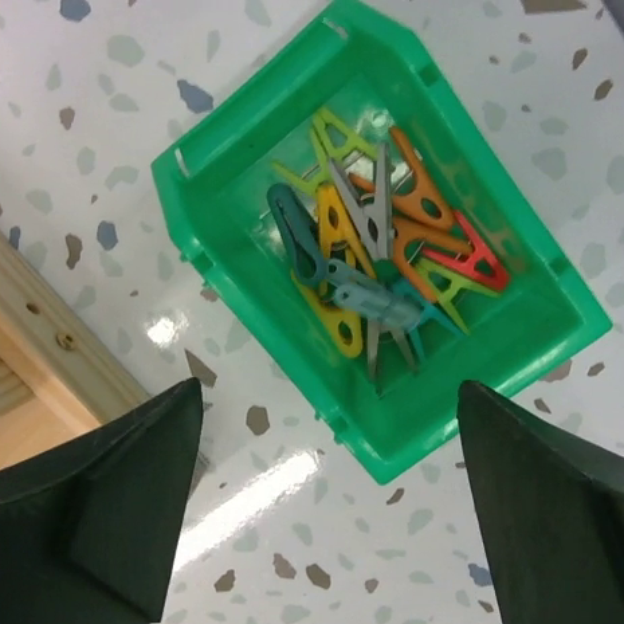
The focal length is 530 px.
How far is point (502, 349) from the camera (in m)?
0.24
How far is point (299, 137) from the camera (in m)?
0.27
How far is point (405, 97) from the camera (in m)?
0.22
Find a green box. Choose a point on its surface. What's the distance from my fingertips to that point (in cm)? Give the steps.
Where the fingertips would meet: pixel (329, 393), depth ~ 14.9 cm
Green box: pixel (357, 63), depth ~ 24.7 cm
Forward = object depth - fingertip depth = 24.7 - 14.9 = 9.8 cm
Right of the fingertips ~ 1.3 cm
Down from the fingertips ~ -14.3 cm
Distance = sqrt(forward**2 + right**2 + down**2) = sqrt(9.8**2 + 1.3**2 + (-14.3)**2) = 17.4 cm
